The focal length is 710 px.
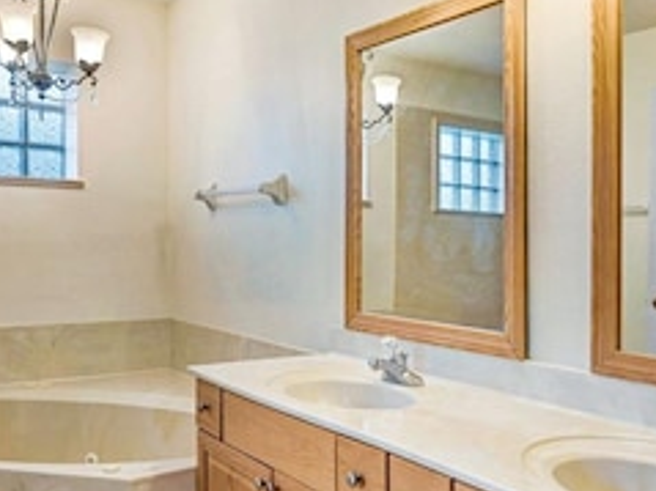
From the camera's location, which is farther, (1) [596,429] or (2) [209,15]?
(2) [209,15]

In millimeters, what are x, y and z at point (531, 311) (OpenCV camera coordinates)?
(526, 172, 1864)

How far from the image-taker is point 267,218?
2993mm

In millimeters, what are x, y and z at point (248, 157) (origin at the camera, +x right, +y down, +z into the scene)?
(-349, -382, 3111)

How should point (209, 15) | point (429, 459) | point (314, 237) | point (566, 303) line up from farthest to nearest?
point (209, 15), point (314, 237), point (566, 303), point (429, 459)

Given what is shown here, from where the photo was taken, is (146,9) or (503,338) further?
(146,9)

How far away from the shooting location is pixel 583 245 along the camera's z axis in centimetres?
175

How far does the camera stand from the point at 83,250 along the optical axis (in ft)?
11.6

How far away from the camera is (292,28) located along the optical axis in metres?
2.82

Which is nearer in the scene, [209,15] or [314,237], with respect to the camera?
[314,237]

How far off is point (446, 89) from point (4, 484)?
189 centimetres

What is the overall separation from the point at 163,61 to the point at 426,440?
2.86 metres

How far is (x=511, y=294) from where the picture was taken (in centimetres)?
189

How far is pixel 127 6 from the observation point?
364 cm

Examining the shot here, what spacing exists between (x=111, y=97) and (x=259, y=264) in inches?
50.9

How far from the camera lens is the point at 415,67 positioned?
2.26 meters

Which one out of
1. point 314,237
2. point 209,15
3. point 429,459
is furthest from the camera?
point 209,15

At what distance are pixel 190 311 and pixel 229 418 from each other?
1.54 m

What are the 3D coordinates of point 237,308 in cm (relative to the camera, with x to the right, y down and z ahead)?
(-41, 28, 320)

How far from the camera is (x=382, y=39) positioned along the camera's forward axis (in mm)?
2344

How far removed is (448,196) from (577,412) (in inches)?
29.1

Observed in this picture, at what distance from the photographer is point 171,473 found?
2.29 meters

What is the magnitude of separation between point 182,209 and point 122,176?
35 centimetres
